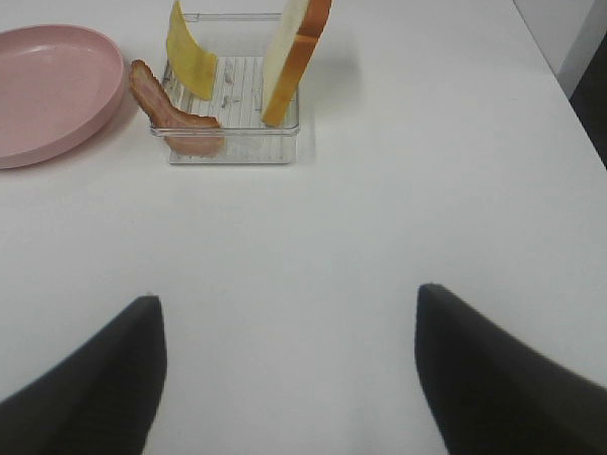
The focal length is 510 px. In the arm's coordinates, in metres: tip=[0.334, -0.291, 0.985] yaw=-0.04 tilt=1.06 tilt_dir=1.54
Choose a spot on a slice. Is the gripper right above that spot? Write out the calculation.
Slice: pixel (306, 11)
Spot straight below the gripper: below the image
Offset right in the image ~ 0.023 m
Offset up in the image ~ 0.314 m
Image right, in the arm's axes = (cos(yaw), sin(yaw)) = (cos(-0.04), sin(-0.04)) = (0.999, -0.040)
Image up, in the arm's axes = (-sin(yaw), cos(yaw)) = (0.040, 0.999)
Move = offset right * image right + offset up * image up = 0.023 * (0.999, -0.040) + 0.314 * (0.040, 0.999) = (0.036, 0.313) m
New position = tip + move = (0.334, -0.291) + (0.036, 0.313) = (0.370, 0.022) m
Length of the move = sqrt(0.036**2 + 0.313**2) = 0.315 m
Lined up (within 0.02 m)? 0.315 >= 0.02, so no
